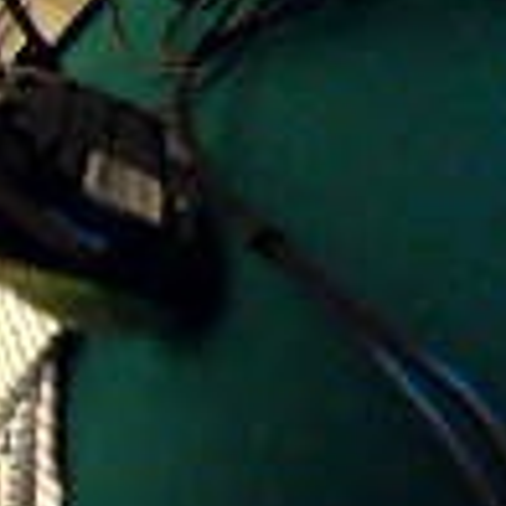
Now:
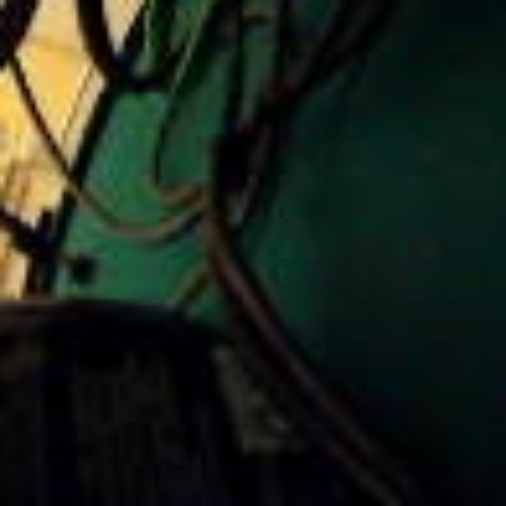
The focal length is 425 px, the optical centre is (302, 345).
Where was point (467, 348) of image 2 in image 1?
[272, 144]
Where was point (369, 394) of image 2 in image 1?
[229, 162]
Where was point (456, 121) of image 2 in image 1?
[312, 60]
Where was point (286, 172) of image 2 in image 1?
[237, 64]
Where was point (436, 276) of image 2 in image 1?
[273, 117]
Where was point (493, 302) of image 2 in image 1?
[287, 127]
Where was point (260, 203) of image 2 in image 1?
[218, 76]
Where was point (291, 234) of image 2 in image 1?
[226, 93]
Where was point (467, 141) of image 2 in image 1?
[311, 69]
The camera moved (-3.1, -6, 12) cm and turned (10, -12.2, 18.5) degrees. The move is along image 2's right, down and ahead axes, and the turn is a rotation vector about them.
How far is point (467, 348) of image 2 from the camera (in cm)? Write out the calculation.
In image 1: (272, 144)
Lens distortion: too large to triangulate
Depth by eye ≈ 8.2 cm
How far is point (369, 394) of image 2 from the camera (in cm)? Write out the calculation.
In image 1: (229, 162)
Lens distortion: too large to triangulate
Depth by eye ≈ 10.1 cm
